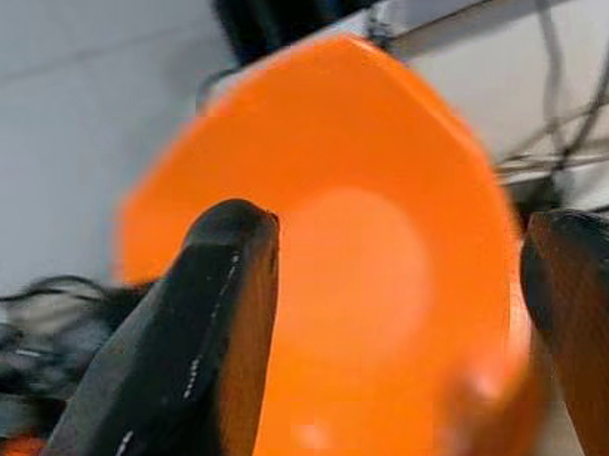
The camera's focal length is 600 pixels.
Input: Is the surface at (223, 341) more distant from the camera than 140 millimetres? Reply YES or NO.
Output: NO.
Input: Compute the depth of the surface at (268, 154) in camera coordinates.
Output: Approximately 317 millimetres.
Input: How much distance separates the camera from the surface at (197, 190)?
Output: Approximately 333 millimetres.
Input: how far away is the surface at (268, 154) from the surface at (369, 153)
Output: Approximately 62 millimetres.
